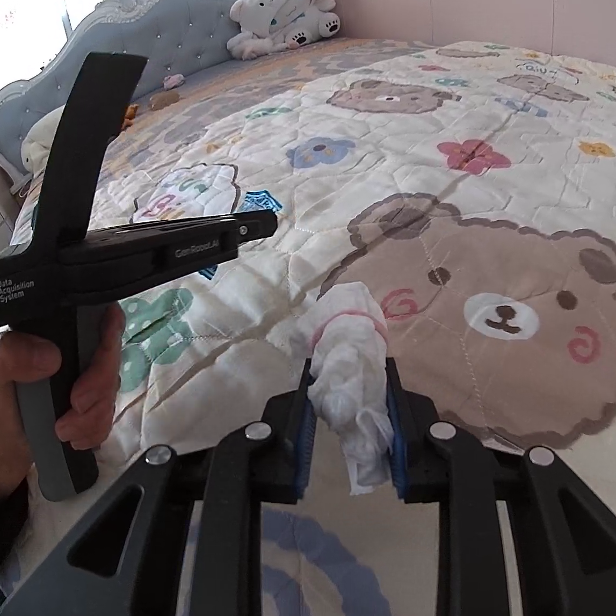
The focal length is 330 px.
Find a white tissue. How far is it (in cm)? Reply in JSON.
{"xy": [343, 329], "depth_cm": 11.0}
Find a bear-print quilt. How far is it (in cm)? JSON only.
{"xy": [531, 227], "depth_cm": 23.7}
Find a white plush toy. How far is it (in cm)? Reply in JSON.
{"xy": [281, 12], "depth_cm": 135.2}
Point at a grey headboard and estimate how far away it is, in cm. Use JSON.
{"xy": [182, 28], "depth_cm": 125.4}
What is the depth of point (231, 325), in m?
0.208
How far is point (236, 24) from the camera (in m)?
1.434
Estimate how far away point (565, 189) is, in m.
0.275
